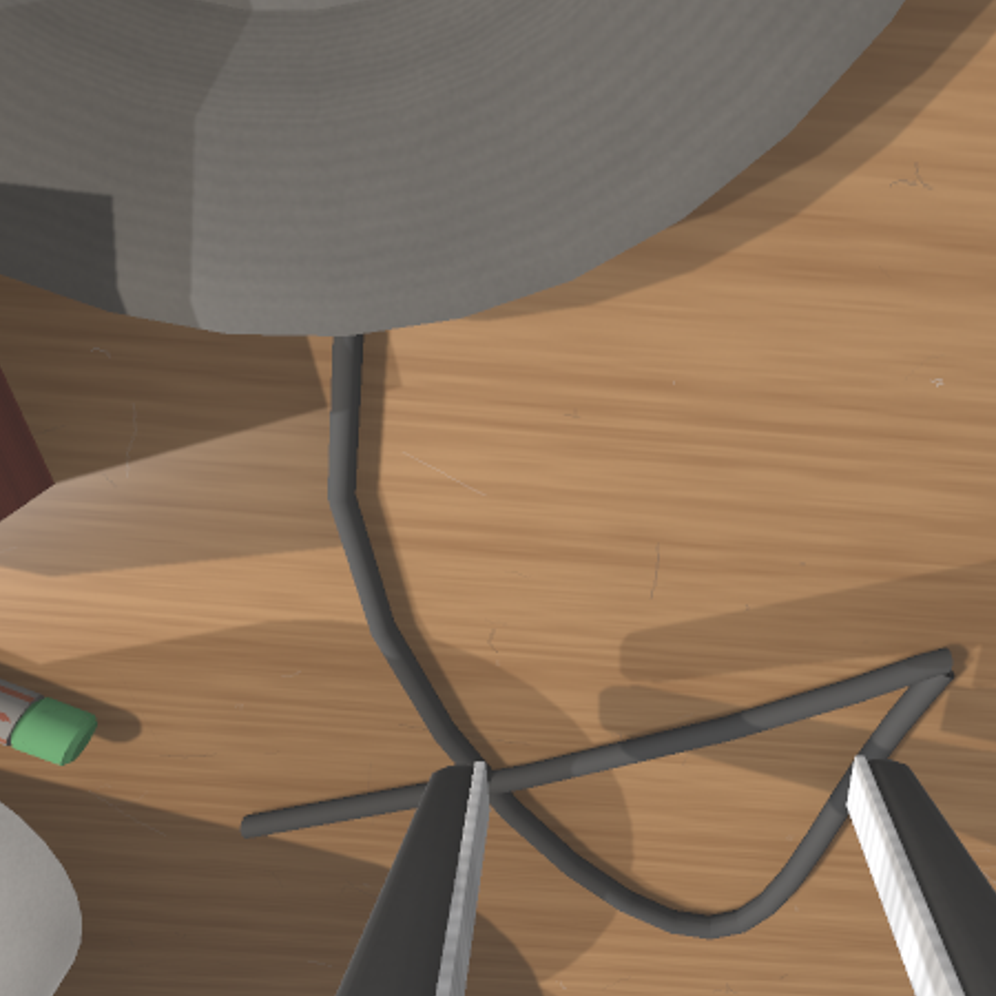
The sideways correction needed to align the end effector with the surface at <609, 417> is 8 millimetres to the left.
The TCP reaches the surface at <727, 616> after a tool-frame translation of 10 millimetres to the right, 13 millimetres up and 19 millimetres forward.
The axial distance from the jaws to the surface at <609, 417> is 20 millimetres.
